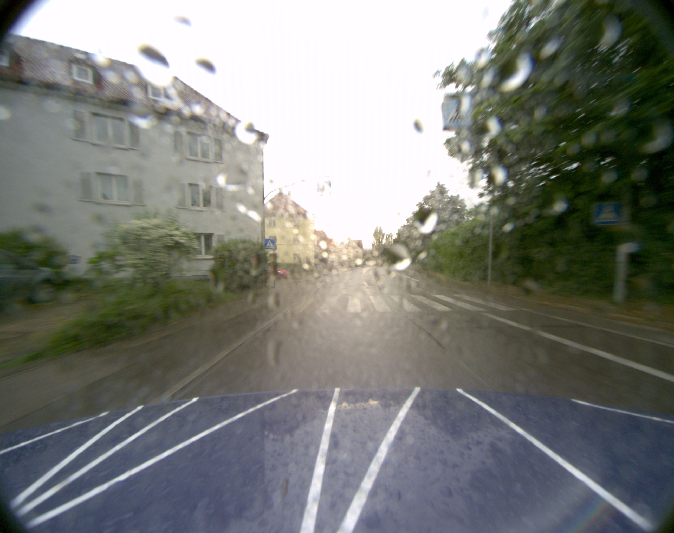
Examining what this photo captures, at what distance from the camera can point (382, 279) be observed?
23474mm

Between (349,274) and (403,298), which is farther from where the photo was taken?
(349,274)

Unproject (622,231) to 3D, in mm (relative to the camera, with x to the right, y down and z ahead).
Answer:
(7721, -1019, 6427)

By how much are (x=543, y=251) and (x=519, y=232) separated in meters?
1.43

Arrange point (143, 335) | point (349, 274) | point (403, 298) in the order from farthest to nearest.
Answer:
point (349, 274) → point (403, 298) → point (143, 335)

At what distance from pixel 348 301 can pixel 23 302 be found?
32.2ft

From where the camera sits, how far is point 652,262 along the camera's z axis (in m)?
5.98

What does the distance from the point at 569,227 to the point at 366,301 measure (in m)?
8.38

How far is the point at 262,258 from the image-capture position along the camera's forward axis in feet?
43.7

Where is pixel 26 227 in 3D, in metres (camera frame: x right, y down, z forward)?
(-13.61, -1.81, 10.33)

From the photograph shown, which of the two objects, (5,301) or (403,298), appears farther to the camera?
(403,298)

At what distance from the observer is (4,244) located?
7.44 metres

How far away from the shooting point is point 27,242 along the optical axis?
771 cm

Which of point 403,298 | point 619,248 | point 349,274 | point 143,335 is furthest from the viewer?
point 349,274

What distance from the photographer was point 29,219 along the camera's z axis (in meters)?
10.4

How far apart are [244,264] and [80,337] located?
7.15m

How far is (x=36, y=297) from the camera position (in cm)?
636

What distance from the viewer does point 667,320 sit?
17.8 feet

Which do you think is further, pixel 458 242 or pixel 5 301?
pixel 458 242

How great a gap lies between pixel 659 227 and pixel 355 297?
9.47 meters

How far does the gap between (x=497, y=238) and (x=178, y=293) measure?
14.7 m

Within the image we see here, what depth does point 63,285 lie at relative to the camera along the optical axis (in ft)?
25.6

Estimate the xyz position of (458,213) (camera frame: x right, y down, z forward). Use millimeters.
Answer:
(15914, -7283, 31262)
